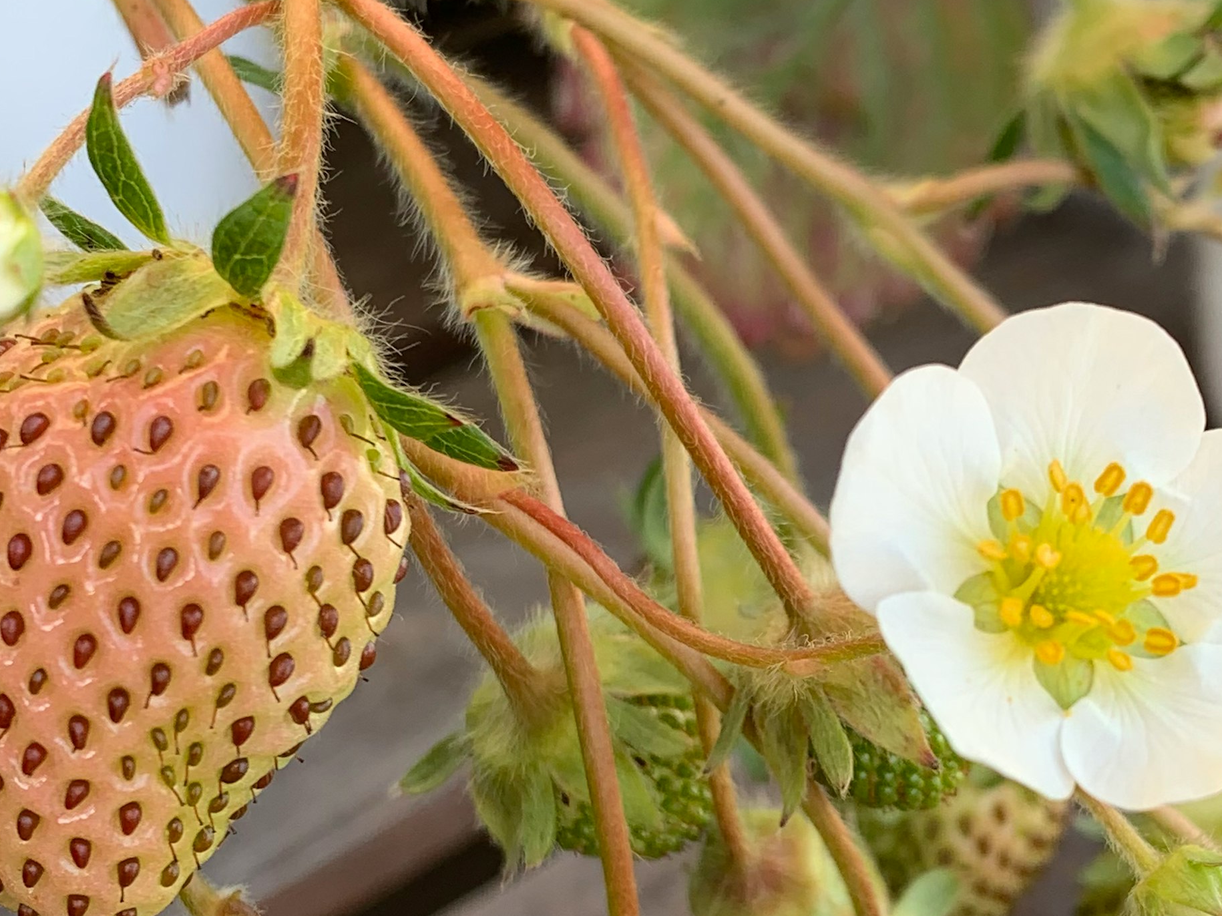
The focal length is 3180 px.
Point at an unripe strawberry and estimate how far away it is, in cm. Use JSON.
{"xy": [136, 603], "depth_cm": 16.3}
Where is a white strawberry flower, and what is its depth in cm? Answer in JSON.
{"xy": [1086, 558], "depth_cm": 17.8}
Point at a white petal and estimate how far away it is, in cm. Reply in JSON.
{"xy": [1182, 726], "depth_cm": 17.5}
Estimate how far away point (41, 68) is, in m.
0.281
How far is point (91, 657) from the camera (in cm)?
16.5
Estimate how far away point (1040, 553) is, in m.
0.178
